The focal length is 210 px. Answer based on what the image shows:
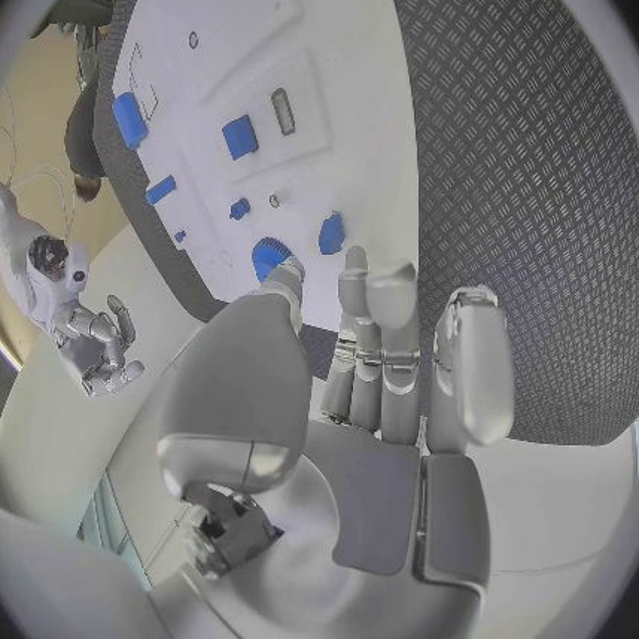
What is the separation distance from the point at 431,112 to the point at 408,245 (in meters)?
0.07

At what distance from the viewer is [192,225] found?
234mm

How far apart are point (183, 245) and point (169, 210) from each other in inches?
2.25

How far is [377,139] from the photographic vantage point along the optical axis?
97 millimetres

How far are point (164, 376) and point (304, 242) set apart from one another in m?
1.80

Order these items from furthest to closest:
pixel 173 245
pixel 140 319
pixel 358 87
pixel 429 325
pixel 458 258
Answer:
pixel 140 319, pixel 173 245, pixel 429 325, pixel 458 258, pixel 358 87

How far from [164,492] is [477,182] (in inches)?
62.69

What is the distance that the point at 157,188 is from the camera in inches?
6.72

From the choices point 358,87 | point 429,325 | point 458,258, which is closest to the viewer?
point 358,87

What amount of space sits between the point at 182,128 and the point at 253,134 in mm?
112

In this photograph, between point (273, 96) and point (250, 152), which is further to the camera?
point (250, 152)

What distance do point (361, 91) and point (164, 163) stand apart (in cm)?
26.7

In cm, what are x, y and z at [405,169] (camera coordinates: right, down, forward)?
(5.2, -7.1, 10.1)

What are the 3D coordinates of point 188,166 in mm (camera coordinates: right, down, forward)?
(-150, -139, 176)

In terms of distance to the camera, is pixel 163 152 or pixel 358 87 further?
pixel 163 152

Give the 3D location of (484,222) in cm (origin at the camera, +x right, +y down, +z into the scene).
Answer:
(10.5, -4.8, 9.8)

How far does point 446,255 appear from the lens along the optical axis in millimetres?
126

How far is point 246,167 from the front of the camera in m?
0.14

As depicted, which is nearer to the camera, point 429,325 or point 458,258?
point 458,258

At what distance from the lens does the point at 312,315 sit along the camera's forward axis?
244 millimetres

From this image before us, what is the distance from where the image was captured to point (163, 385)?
131.1cm

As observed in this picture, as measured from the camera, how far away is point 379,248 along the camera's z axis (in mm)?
146

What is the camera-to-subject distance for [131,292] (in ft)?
3.40
